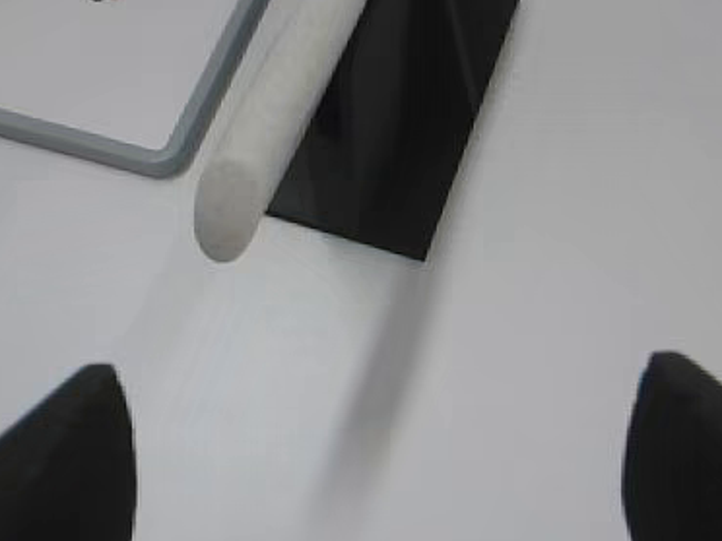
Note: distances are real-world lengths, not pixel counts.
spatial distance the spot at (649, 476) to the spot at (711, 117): 358 millimeters
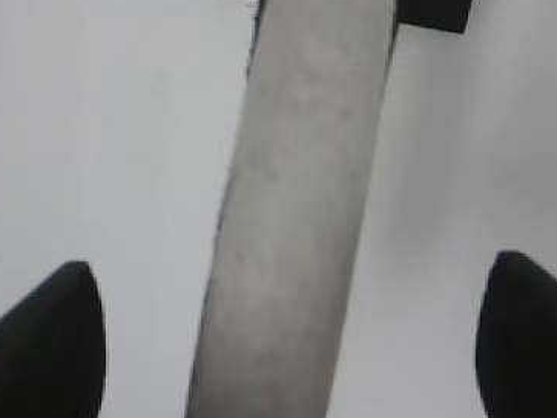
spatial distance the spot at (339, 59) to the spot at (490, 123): 159 millimeters
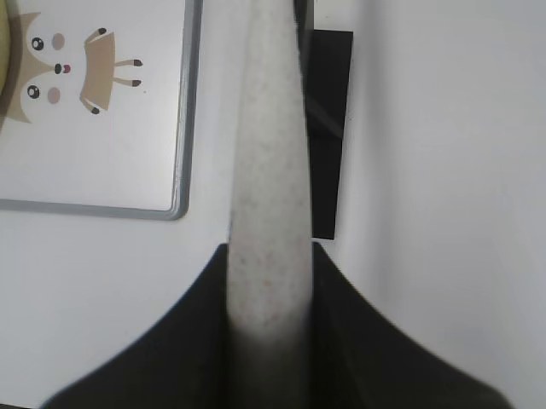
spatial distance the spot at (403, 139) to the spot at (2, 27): 317 millimeters
